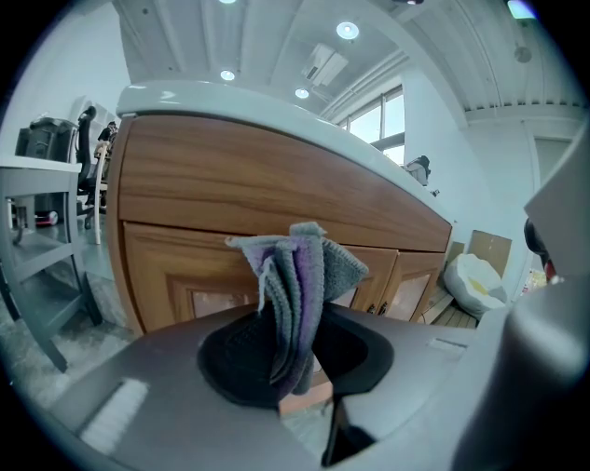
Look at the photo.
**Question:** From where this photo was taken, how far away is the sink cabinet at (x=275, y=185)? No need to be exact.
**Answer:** 91 mm

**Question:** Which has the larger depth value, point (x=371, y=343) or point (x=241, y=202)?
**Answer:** point (x=241, y=202)

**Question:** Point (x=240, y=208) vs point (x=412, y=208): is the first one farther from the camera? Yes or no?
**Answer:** no

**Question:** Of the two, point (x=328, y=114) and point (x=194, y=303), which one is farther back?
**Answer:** point (x=328, y=114)

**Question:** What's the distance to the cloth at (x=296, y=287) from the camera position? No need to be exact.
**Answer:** 80 mm

